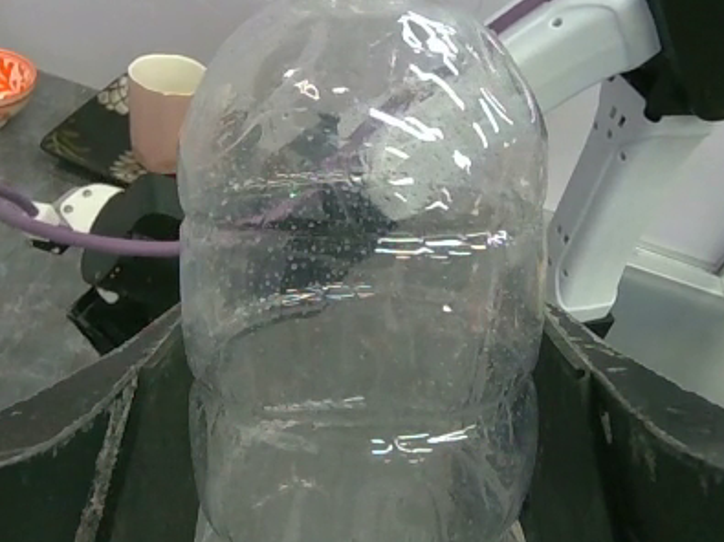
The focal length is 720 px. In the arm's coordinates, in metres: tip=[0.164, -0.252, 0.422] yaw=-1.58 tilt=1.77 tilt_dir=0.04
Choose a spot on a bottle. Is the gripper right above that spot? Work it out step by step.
Bottle: at (363, 143)
Going straight down, the gripper lands at: (369, 308)
Gap right in the picture ≈ -0.012 m
Gap up in the picture ≈ -0.028 m, ignoring height (the point only appears above the landing spot because of the viewpoint)
Picture right, in the arm's axes = (cos(yaw), sin(yaw)) = (cos(-1.58), sin(-1.58)) = (-0.009, -1.000)
Picture up, in the arm's axes = (-sin(yaw), cos(yaw)) = (1.000, -0.009)
Move = gap right × picture right + gap up × picture up = -0.012 × (-0.009, -1.000) + (-0.028) × (1.000, -0.009) = (-0.028, 0.012) m
Goal = tip + move = (0.164, -0.252) + (-0.028, 0.012) = (0.136, -0.240) m
Distance to move = √((-0.028)² + 0.012²) = 0.030 m
Lined up (within 0.02 m)? 0.030 ≥ 0.02, so no
